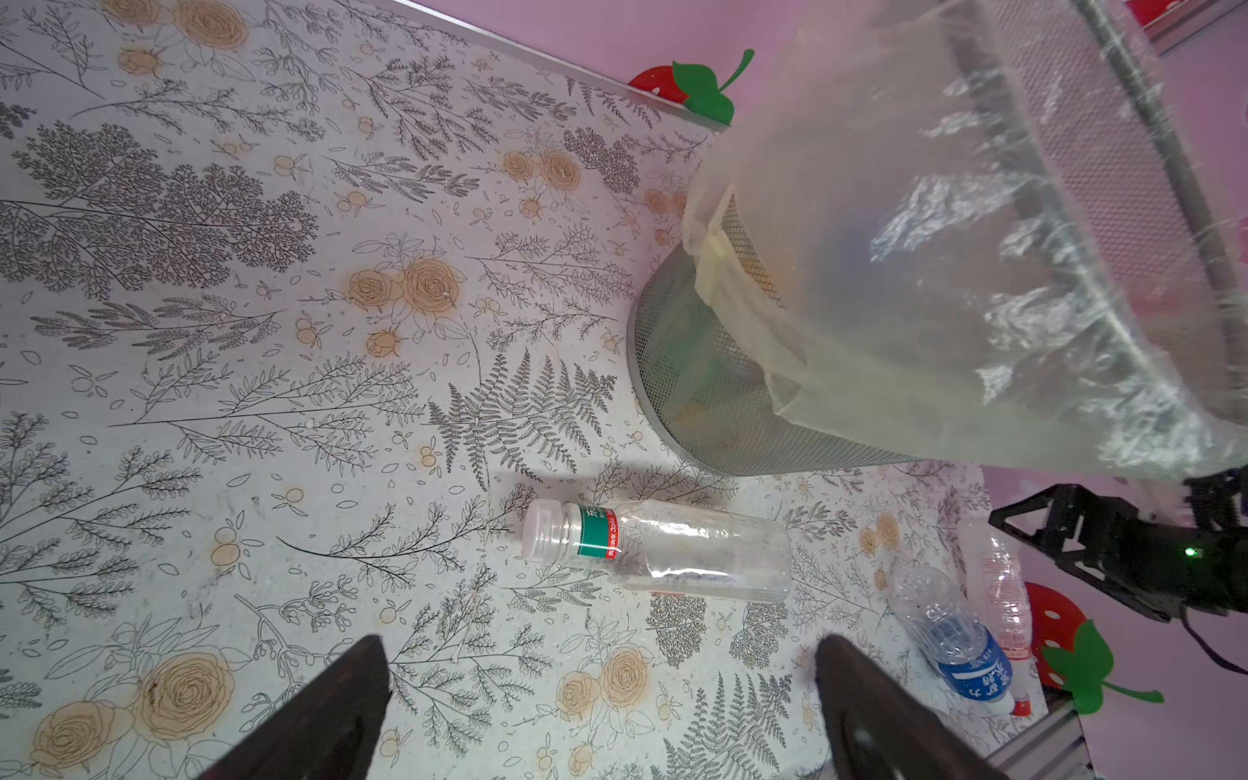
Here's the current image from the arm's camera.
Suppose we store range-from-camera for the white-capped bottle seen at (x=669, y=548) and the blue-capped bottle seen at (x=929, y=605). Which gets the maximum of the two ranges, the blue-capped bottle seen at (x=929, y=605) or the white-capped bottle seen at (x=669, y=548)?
the blue-capped bottle
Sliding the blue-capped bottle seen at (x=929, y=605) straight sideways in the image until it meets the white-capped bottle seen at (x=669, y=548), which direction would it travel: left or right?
left
